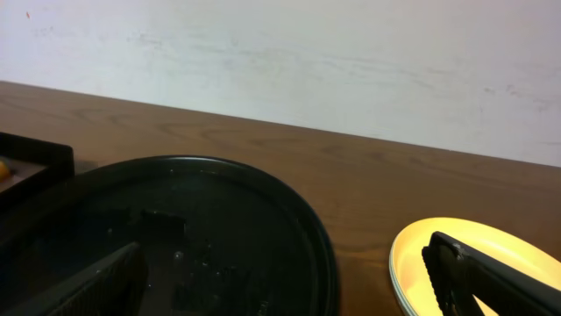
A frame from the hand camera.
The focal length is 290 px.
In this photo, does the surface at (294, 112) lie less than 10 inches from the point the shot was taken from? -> No
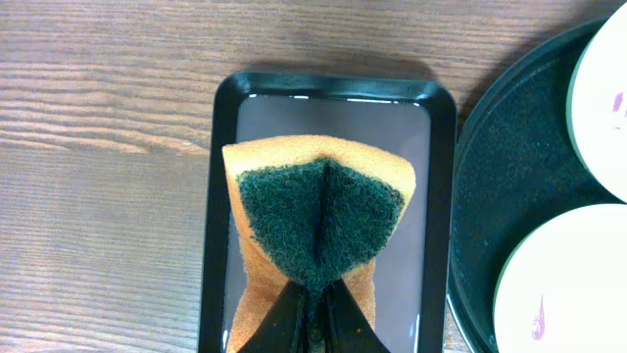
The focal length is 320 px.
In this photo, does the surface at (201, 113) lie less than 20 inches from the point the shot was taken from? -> Yes
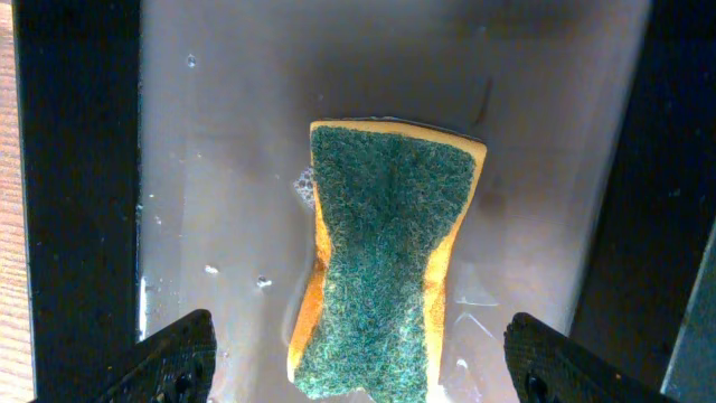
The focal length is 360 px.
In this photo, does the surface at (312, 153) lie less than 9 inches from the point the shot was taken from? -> Yes
